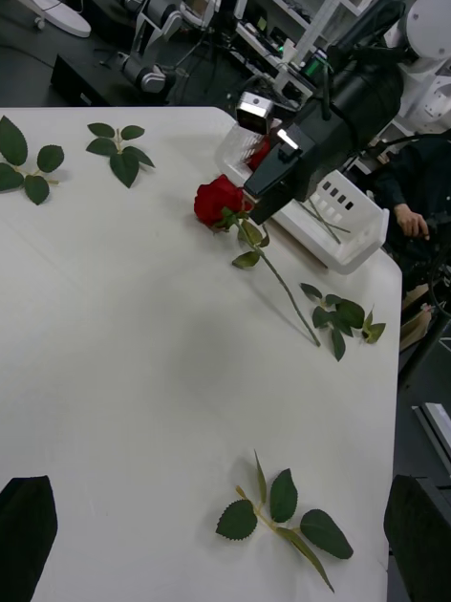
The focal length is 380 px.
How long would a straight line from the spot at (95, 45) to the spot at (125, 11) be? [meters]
0.667 meters
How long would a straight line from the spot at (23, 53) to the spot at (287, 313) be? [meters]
2.707 meters
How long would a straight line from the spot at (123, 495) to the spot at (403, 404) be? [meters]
2.120 meters
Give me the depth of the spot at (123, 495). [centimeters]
28.8 centimeters
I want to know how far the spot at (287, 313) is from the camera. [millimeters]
588 millimeters
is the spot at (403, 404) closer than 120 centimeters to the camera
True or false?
False
